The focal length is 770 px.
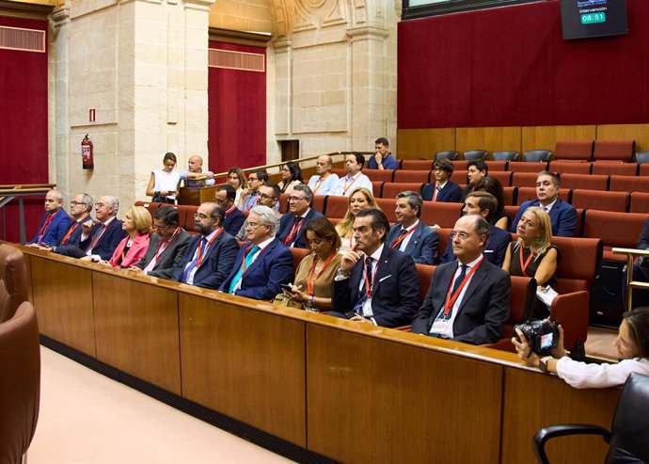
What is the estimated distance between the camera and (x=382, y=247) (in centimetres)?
373

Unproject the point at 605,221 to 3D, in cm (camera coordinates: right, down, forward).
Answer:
(193, -7, 529)

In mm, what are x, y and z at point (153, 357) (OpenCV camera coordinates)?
(-895, 656, 4047)

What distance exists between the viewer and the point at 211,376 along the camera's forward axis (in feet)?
11.9

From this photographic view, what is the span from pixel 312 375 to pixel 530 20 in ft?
25.5

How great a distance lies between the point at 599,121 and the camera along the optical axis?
30.4 feet

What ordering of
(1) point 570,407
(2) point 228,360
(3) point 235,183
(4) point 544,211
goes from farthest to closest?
(3) point 235,183 → (4) point 544,211 → (2) point 228,360 → (1) point 570,407

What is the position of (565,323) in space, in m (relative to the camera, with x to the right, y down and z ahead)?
(1.18, 0.45, 3.77)

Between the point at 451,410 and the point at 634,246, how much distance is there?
313 cm

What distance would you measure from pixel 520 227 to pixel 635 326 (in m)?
2.02

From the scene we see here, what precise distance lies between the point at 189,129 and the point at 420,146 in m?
3.34

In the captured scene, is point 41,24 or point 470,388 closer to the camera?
point 470,388

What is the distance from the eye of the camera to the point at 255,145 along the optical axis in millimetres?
11875

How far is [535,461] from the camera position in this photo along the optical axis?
2.38 m

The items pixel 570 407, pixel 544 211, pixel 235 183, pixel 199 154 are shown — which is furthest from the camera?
pixel 199 154

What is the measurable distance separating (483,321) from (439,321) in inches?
7.6

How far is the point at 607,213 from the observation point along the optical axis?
17.5ft

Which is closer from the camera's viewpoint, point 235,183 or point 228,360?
point 228,360

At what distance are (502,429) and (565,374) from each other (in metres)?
0.32

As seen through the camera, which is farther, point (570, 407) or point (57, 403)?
point (57, 403)

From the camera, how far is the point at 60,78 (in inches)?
399

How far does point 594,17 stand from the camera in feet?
29.6

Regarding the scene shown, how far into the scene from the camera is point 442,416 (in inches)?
103
